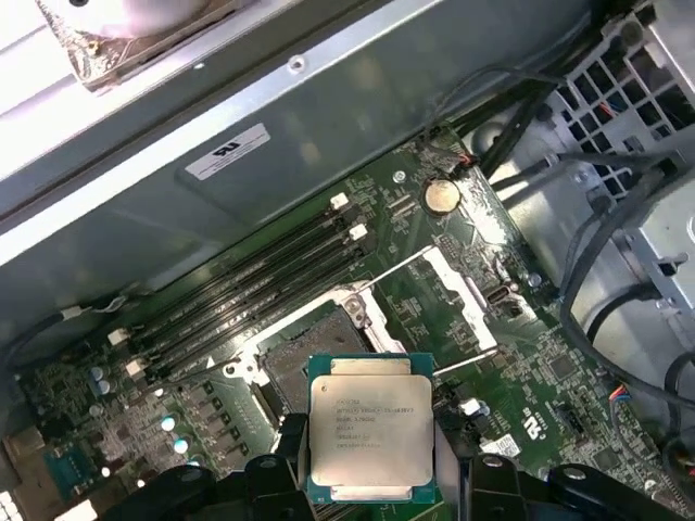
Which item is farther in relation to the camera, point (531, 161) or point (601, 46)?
point (531, 161)

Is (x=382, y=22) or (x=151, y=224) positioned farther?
(x=151, y=224)

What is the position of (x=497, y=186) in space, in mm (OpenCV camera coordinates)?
(96, -50, 271)

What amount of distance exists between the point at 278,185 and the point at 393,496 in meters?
0.145

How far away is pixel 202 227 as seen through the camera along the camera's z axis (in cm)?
20.6

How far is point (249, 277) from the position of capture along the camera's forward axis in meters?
0.255

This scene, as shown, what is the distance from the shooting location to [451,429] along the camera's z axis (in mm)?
136

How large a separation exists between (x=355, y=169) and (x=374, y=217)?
31 millimetres

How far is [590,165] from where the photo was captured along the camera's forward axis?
0.868ft

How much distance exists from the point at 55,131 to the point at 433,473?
31.2cm

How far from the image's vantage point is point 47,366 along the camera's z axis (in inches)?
10.13

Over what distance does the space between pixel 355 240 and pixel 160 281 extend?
0.118 metres

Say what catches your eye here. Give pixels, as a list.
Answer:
- cpu cover (462, 299)

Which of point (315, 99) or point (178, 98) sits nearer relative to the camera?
point (178, 98)

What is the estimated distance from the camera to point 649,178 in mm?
189

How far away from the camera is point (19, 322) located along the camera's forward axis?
189 millimetres

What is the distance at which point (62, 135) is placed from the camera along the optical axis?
0.288m

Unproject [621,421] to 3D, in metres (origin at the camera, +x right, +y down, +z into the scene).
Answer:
(0.162, 0.091, 0.249)
